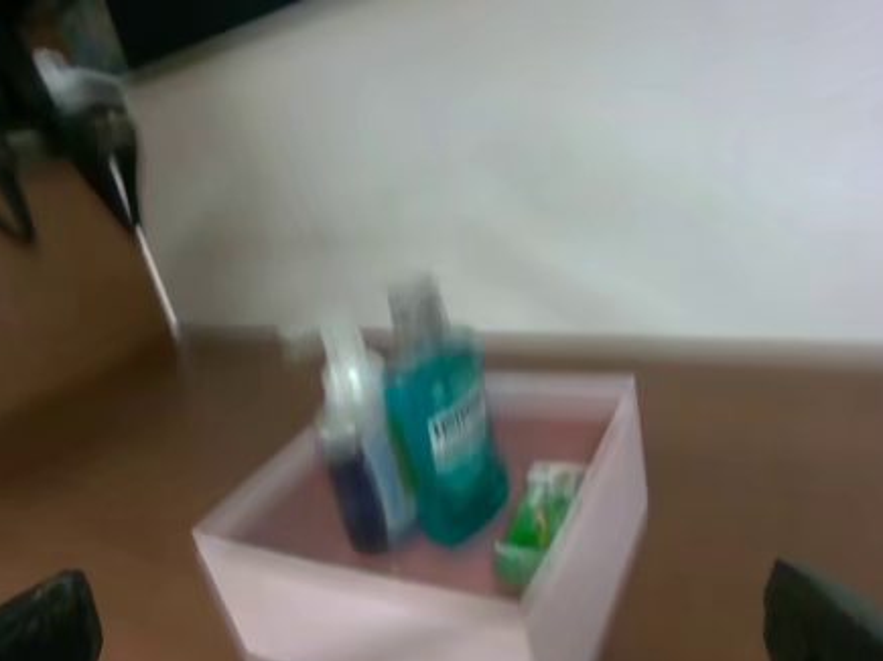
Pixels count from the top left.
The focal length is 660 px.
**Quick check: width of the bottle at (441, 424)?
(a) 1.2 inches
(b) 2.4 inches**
(b)

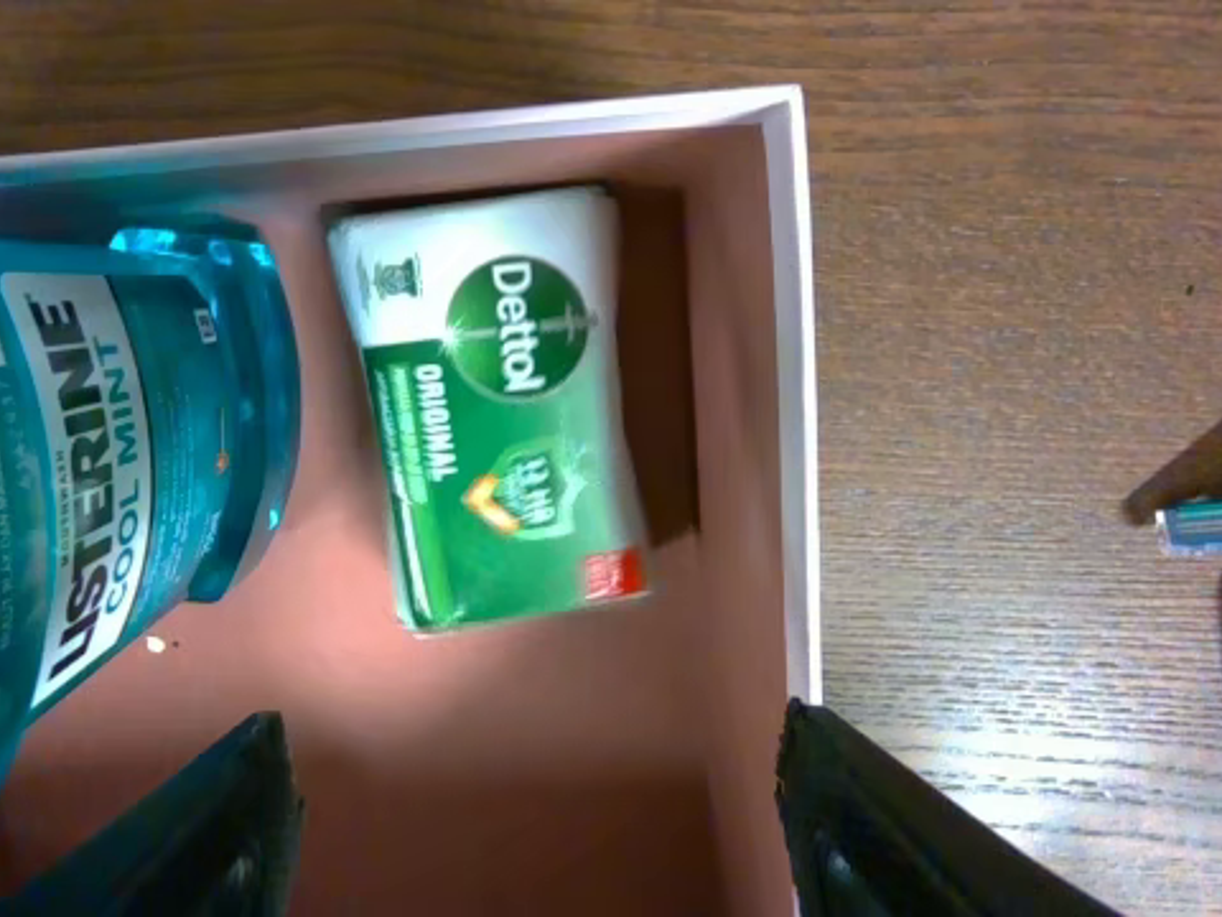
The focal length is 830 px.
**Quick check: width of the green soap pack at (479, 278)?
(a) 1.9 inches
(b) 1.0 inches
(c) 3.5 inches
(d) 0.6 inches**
(a)

